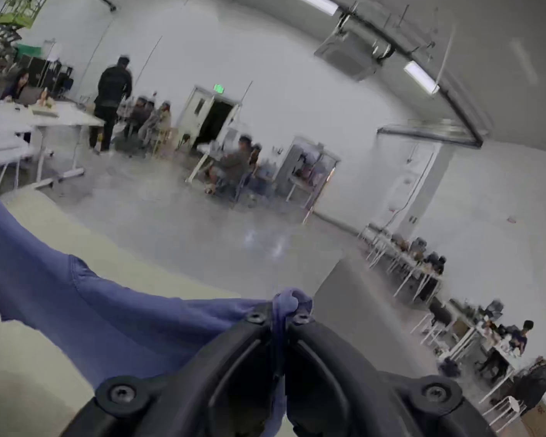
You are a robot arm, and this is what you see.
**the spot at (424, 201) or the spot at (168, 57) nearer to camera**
the spot at (168, 57)

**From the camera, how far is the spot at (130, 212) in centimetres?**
209 centimeters

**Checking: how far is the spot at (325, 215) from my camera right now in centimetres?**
763 centimeters

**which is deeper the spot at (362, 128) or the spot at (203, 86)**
the spot at (362, 128)

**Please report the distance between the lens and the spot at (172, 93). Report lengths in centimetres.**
545 centimeters

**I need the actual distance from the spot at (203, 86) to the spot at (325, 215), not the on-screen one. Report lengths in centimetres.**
589 centimeters

